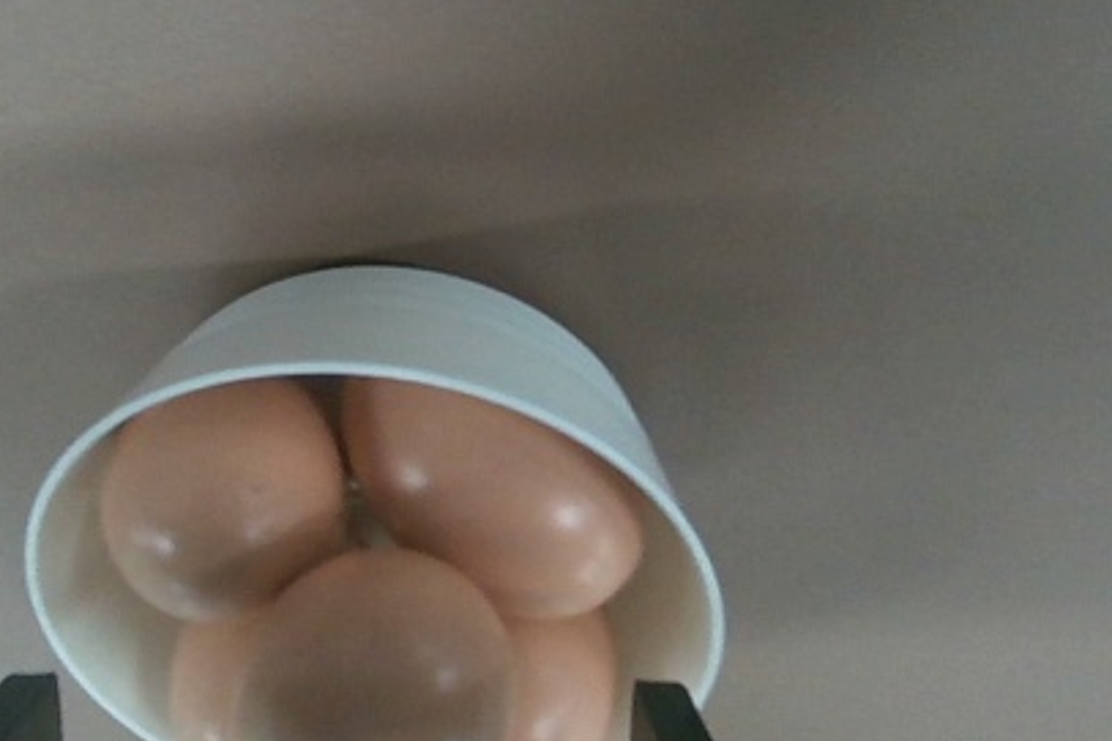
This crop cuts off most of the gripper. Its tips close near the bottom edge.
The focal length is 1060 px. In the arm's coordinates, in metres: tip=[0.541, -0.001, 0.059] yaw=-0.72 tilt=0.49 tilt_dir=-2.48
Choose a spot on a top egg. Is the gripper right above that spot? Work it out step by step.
Top egg: at (372, 687)
Going straight down, the gripper lands at: (355, 714)
Error right in the image: about 0.004 m
Error up in the image: about 0.013 m
Image right, in the arm's axes = (cos(yaw), sin(yaw)) = (cos(-0.72), sin(-0.72)) = (0.752, -0.659)
Image up, in the arm's axes = (-sin(yaw), cos(yaw)) = (0.659, 0.752)
Move = error right * image right + error up * image up = 0.004 * (0.752, -0.659) + 0.013 * (0.659, 0.752) = (0.012, 0.007) m
Target = tip + move = (0.541, -0.001) + (0.012, 0.007) = (0.553, 0.006) m
Distance to move = sqrt(0.012^2 + 0.007^2) = 0.014 m
Lined up (within 0.02 m)? 0.014 < 0.02, so yes
